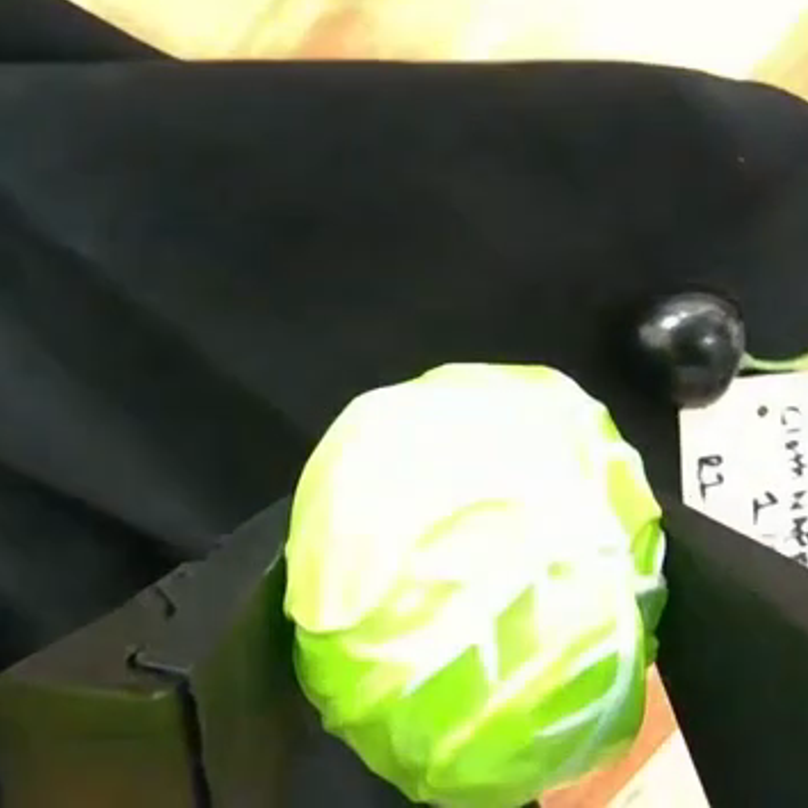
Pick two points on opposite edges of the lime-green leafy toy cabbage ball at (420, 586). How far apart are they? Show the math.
True span ≈ 4.4 cm
Opposite edges: (288, 586), (663, 586)
Span in the image = 663 - 288 = 375 px
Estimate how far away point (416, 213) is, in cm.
14.2
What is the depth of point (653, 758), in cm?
16.7
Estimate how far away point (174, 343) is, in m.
0.141
